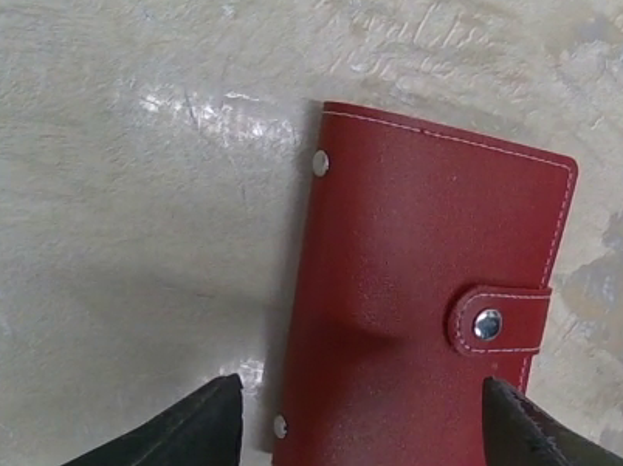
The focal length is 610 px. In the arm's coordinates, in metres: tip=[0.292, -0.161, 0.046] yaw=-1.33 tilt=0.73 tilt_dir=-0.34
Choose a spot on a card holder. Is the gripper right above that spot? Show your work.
Card holder: at (433, 233)
Spot straight below the gripper: (336, 370)
Error right in the picture ~ 0.027 m
Error up in the picture ~ 0.036 m
Picture right, in the arm's axes = (cos(yaw), sin(yaw)) = (cos(-1.33), sin(-1.33)) = (0.238, -0.971)
Picture up, in the arm's axes = (-sin(yaw), cos(yaw)) = (0.971, 0.238)
Move = error right * picture right + error up * picture up = 0.027 * (0.238, -0.971) + 0.036 * (0.971, 0.238) = (0.041, -0.018) m
New position = tip + move = (0.292, -0.161) + (0.041, -0.018) = (0.333, -0.179) m
Length of the move = sqrt(0.041**2 + (-0.018)**2) = 0.045 m
Lined up (within 0.02 m)? 0.045 >= 0.02, so no
